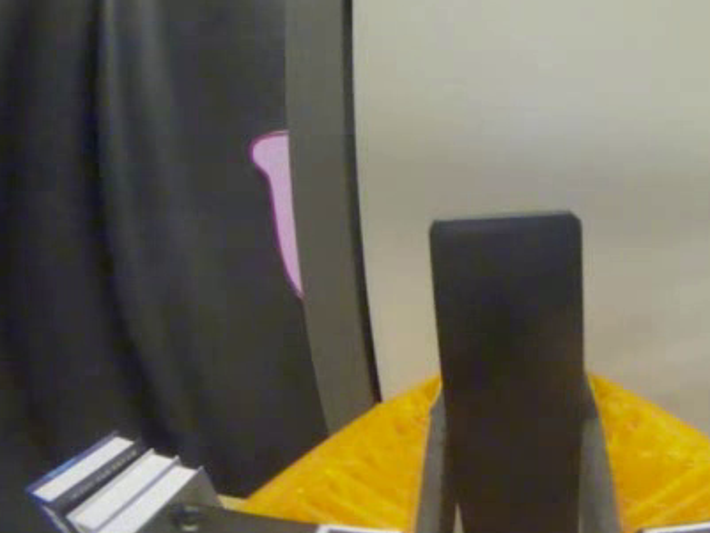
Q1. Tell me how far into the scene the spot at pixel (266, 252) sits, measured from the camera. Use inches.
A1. The depth is 25.9 in.

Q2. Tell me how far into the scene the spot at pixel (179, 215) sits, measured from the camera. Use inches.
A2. The depth is 26.7 in.

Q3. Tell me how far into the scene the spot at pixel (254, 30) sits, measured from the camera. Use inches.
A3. The depth is 23.1 in.

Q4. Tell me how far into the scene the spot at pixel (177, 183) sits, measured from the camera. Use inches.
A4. The depth is 26.3 in.

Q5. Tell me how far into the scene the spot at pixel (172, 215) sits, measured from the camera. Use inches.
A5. The depth is 26.8 in.

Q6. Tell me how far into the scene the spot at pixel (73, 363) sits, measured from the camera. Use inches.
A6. The depth is 28.1 in.

